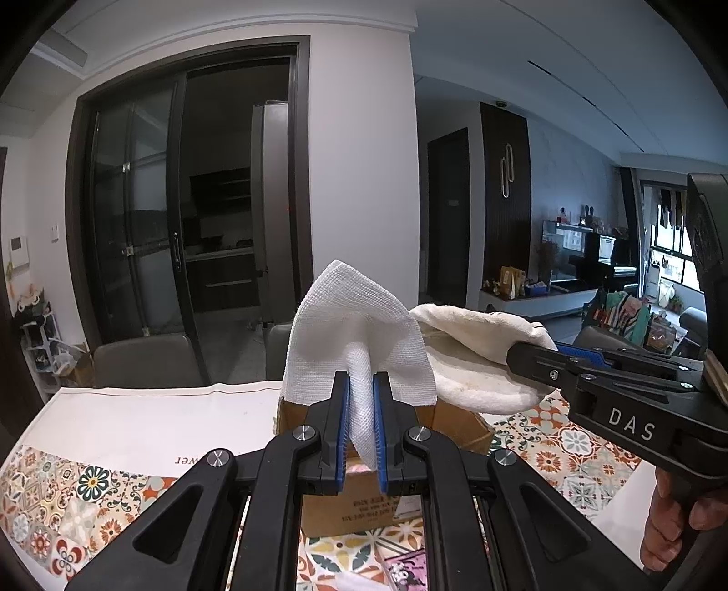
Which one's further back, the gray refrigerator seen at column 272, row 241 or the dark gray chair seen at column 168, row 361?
gray refrigerator

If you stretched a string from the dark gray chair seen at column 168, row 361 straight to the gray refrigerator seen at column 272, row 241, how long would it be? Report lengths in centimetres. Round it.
101

